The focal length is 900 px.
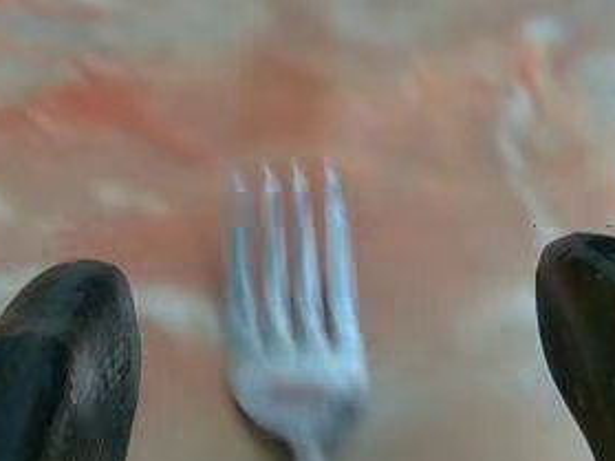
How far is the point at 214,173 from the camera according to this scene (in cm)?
19.6

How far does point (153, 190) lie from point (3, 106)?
0.052 metres

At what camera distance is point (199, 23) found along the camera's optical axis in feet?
0.804

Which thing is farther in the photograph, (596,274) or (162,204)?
(162,204)

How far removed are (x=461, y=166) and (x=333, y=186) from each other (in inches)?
1.17

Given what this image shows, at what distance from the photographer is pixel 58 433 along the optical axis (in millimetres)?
68

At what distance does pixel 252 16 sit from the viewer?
0.249 meters

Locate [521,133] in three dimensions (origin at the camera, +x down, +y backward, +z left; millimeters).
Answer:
(-23, -210, -49)

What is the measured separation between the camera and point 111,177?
0.194 m

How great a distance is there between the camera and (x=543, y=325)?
0.118m

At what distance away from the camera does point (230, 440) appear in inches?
5.75

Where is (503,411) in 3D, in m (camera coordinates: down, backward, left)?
(0.030, -0.152, -0.032)

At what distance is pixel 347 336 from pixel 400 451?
2.2 cm

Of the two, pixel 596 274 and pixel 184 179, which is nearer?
pixel 596 274

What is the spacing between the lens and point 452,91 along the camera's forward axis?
0.730 ft

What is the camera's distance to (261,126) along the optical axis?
20.9 cm

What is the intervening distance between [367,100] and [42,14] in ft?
0.324

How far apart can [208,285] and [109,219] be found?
29mm

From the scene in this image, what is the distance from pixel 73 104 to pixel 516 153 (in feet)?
0.348

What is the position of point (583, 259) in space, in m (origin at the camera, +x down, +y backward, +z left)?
(0.003, -0.099, -0.030)

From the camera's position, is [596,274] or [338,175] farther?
[338,175]
